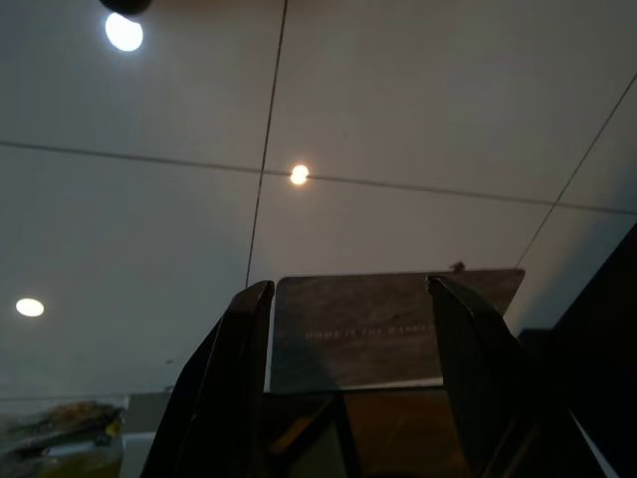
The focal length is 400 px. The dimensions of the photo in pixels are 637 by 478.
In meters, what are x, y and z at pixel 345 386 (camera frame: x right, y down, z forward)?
(0.075, 0.396, 1.021)

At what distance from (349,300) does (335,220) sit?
0.675 feet

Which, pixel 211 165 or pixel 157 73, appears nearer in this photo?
pixel 157 73

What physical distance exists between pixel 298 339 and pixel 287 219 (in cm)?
31.1

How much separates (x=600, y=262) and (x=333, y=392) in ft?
2.331

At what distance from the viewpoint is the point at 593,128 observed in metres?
0.715

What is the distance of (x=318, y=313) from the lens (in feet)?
2.742

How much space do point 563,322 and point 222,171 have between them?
3.028 feet

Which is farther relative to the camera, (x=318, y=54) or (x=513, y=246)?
(x=513, y=246)

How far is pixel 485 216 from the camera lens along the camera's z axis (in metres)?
0.778

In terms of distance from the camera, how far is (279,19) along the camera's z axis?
0.509 metres

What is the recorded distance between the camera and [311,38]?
1.730ft

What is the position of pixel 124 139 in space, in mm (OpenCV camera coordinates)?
(-269, -129, 561)

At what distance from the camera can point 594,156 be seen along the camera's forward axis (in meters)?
0.751

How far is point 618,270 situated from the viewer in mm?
888

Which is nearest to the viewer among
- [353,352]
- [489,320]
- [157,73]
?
[489,320]

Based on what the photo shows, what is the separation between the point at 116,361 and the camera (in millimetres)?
821

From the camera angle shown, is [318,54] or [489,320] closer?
[489,320]

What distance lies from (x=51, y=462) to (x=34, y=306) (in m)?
0.475

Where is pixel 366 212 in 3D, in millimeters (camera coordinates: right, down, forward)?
(89, -35, 714)

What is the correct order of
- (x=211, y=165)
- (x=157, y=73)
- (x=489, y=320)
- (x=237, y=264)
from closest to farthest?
(x=489, y=320), (x=157, y=73), (x=211, y=165), (x=237, y=264)

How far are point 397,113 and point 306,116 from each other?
0.461 ft

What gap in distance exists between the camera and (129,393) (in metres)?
0.876
